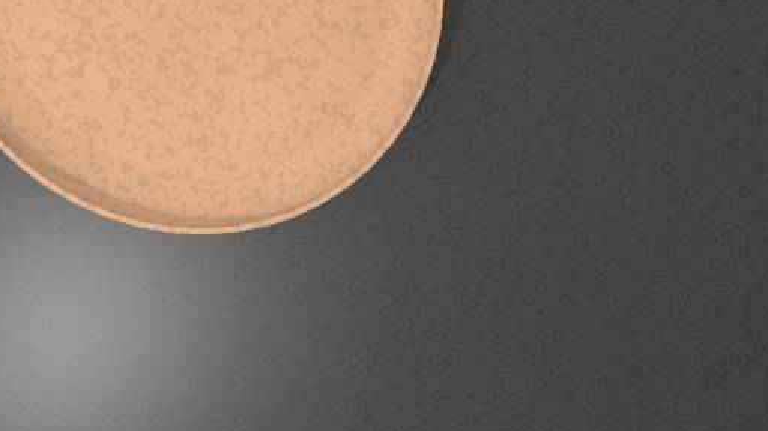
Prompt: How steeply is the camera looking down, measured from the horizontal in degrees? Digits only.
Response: 75

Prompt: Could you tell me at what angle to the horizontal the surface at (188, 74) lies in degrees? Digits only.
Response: 0

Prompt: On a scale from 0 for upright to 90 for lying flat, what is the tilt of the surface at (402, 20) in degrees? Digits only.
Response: 64

